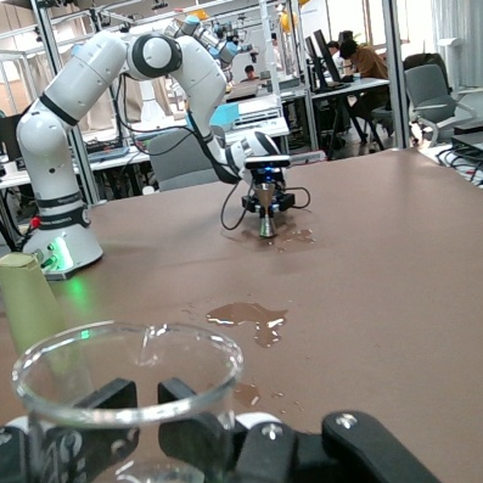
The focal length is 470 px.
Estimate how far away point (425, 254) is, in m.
0.872
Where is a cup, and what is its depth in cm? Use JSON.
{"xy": [121, 438], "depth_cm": 10.3}
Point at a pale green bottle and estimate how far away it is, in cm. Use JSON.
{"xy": [34, 312], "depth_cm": 58.6}
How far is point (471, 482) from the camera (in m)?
0.430
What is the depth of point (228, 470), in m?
0.093
